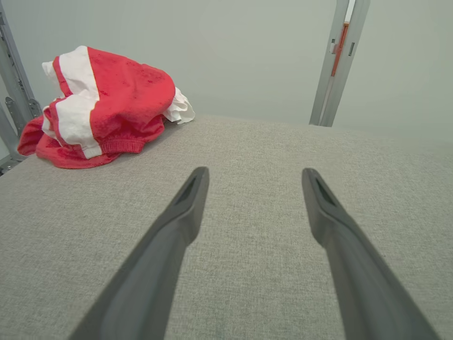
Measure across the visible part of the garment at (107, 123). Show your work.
True size ~ 15.9 cm
Opposite edges: (95, 166), (127, 58)
Size in pixels = sqrt((127 - 95)**2 + (166 - 58)**2) = 113 px
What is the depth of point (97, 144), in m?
0.289
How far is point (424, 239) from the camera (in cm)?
23.0
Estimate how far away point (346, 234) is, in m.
0.070
